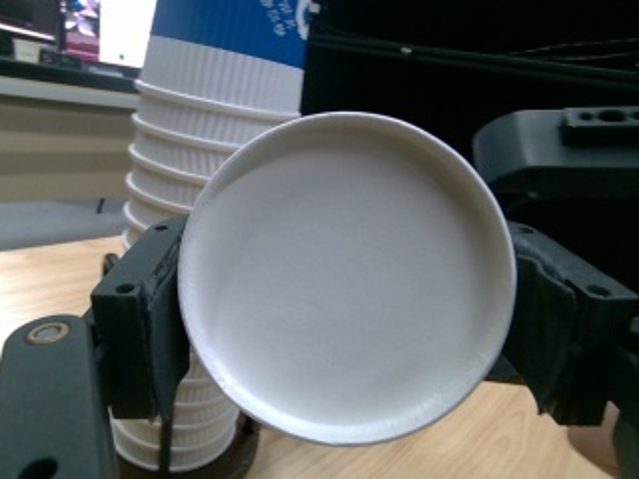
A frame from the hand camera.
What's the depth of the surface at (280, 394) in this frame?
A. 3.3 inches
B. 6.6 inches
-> A
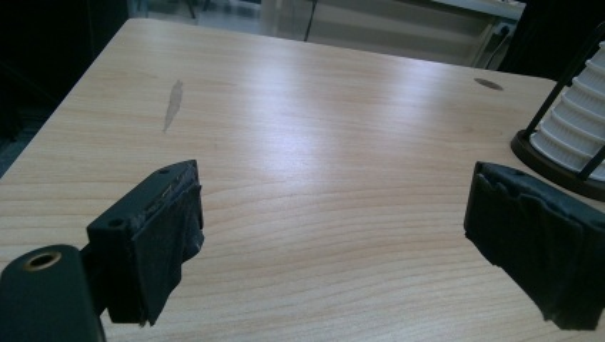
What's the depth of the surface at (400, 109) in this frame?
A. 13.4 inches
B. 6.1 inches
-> A
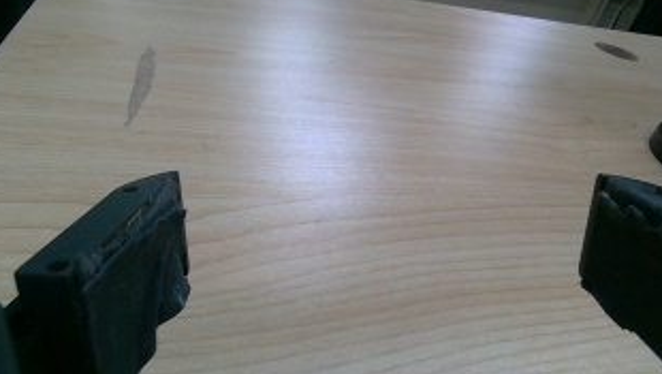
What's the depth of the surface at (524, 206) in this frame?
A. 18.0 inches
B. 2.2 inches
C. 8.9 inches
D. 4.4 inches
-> C
